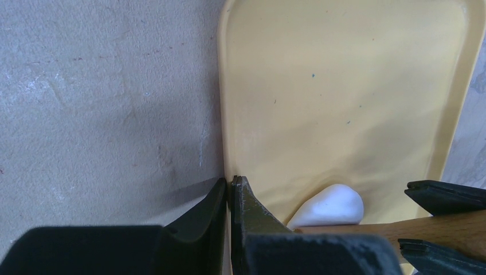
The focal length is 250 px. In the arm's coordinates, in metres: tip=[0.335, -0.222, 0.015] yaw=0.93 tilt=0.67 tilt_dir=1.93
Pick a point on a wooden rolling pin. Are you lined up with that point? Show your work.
Wooden rolling pin: pixel (456, 231)
Going straight down, the gripper lands at: (231, 177)
Gap right in the picture: about 0.084 m
Gap up in the picture: about -0.009 m
Picture right, in the arm's axes = (cos(yaw), sin(yaw)) = (cos(0.93), sin(0.93)) = (0.598, 0.802)
Picture up, in the arm's axes = (-sin(yaw), cos(yaw)) = (-0.802, 0.598)
Move = gap right * picture right + gap up * picture up = 0.084 * (0.598, 0.802) + (-0.009) * (-0.802, 0.598) = (0.057, 0.062) m
Goal = tip + move = (0.335, -0.222) + (0.057, 0.062) = (0.392, -0.160) m
Length of the move = sqrt(0.057^2 + 0.062^2) = 0.084 m
Lined up (within 0.02 m)? 0.084 >= 0.02, so no
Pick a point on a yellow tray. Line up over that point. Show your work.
Yellow tray: pixel (345, 71)
Going straight down, the gripper lands at: (231, 177)
Gap right in the picture: about 0.082 m
Gap up in the picture: about 0.062 m
Picture right, in the arm's axes = (cos(yaw), sin(yaw)) = (cos(0.93), sin(0.93)) = (0.598, 0.802)
Picture up, in the arm's axes = (-sin(yaw), cos(yaw)) = (-0.802, 0.598)
Move = gap right * picture right + gap up * picture up = 0.082 * (0.598, 0.802) + 0.062 * (-0.802, 0.598) = (-0.001, 0.103) m
Goal = tip + move = (0.335, -0.222) + (-0.001, 0.103) = (0.334, -0.119) m
Length of the move = sqrt((-0.001)^2 + 0.103^2) = 0.103 m
Lined up to begin with (within 0.02 m)? 0.103 >= 0.02, so no
